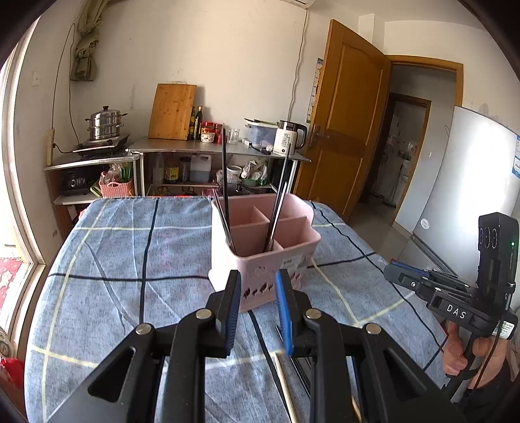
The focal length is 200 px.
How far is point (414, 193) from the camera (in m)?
2.098
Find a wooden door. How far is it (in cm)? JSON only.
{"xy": [344, 123], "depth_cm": 134.5}
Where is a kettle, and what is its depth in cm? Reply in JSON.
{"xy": [289, 138], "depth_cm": 119.3}
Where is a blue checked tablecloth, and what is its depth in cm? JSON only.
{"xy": [130, 260], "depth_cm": 30.3}
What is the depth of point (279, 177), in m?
1.619
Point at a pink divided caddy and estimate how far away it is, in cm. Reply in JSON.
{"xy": [260, 260], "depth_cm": 23.6}
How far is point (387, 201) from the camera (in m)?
3.287
